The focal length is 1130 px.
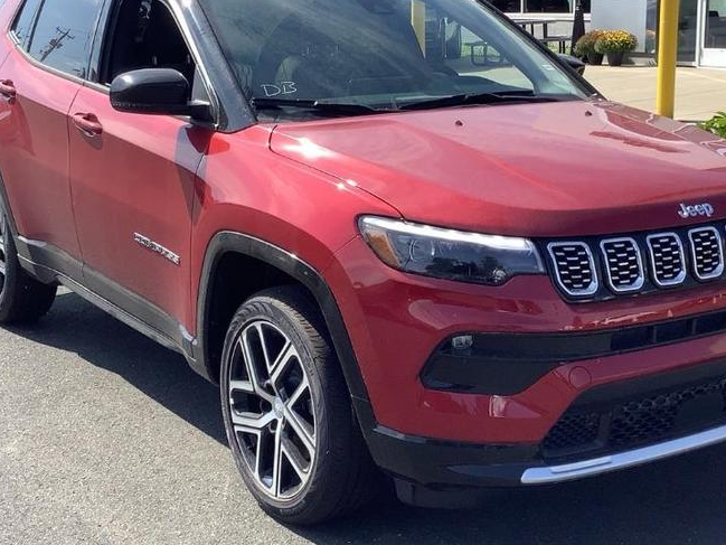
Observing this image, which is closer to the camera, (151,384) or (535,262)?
(535,262)

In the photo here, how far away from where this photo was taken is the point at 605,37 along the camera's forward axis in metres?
21.6

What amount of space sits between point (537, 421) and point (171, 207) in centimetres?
173

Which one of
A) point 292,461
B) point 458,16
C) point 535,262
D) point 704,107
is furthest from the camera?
point 704,107

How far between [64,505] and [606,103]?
266 cm

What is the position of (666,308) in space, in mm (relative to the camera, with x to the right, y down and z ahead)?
(875, 103, 3232)

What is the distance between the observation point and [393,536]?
12.5 feet

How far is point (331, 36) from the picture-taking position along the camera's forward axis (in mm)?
4440

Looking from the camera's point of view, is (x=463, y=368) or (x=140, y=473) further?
(x=140, y=473)

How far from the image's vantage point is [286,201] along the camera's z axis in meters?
3.56

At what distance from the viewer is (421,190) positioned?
3.28 metres

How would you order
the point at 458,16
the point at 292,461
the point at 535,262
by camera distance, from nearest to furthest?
the point at 535,262
the point at 292,461
the point at 458,16

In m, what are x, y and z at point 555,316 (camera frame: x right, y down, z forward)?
(0.53, 0.12, 3.09)

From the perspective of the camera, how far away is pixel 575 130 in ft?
13.0

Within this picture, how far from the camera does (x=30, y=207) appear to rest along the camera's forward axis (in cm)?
548

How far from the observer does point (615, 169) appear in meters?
3.48

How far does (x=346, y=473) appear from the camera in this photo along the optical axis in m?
3.55

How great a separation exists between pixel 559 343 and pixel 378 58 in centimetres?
175

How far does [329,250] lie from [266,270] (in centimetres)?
68

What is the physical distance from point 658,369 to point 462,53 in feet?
6.39

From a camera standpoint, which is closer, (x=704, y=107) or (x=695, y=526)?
(x=695, y=526)

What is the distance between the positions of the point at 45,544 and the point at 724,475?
8.05 ft

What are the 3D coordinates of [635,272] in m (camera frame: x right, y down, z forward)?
(0.78, 0.00, 3.22)
